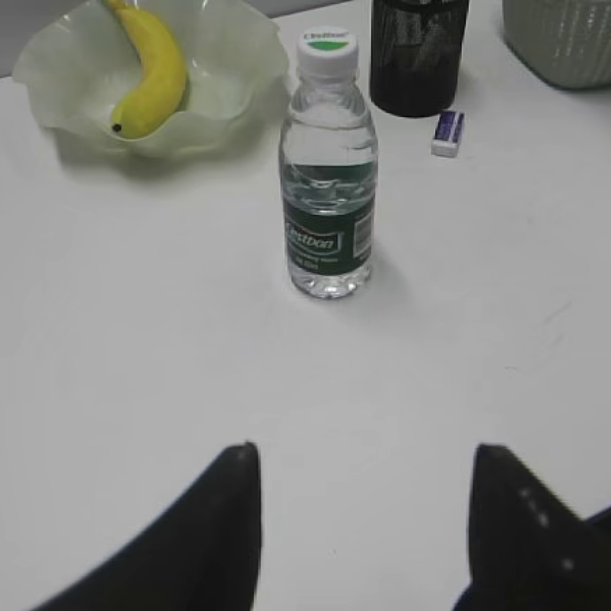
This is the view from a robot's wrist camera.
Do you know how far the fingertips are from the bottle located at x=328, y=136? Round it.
It's 0.27m.

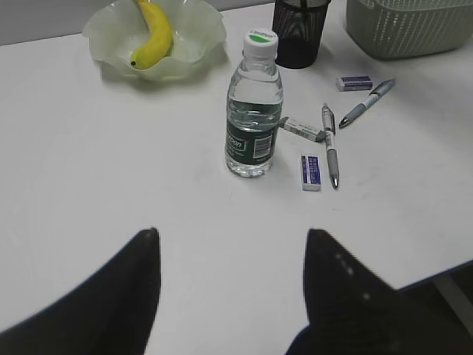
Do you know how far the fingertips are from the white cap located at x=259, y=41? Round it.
It's 0.26m.

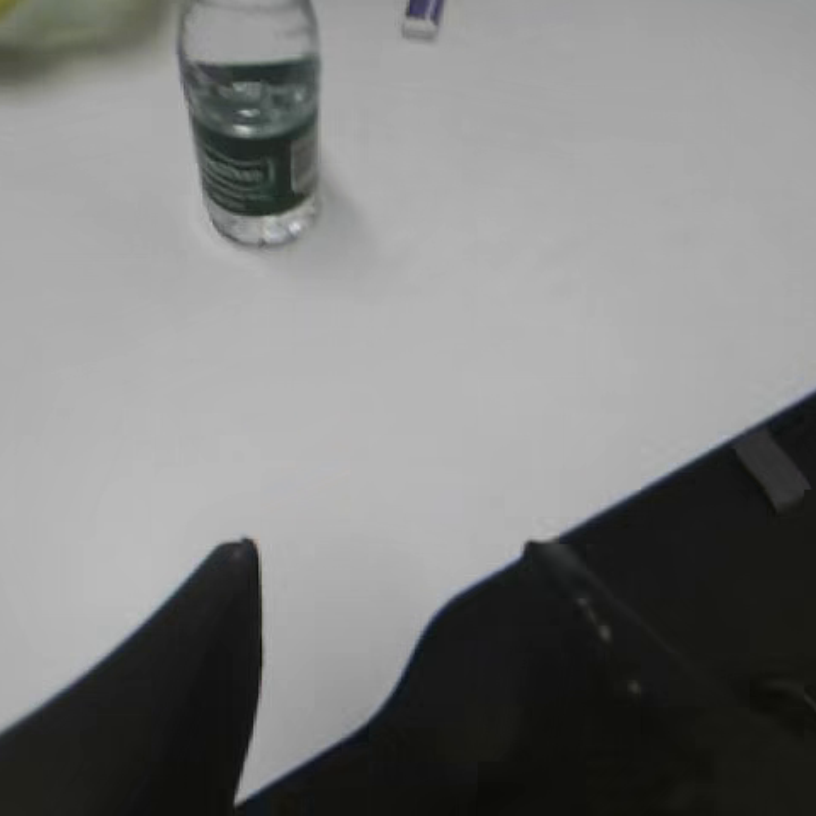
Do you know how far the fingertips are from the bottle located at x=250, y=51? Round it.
It's 0.25m.

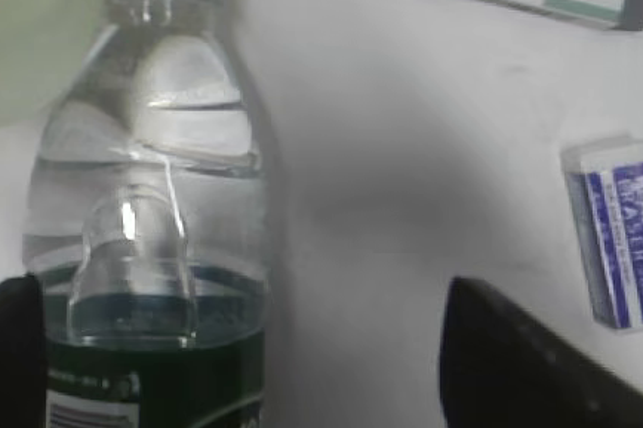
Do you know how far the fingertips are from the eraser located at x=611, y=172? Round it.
It's 0.13m.

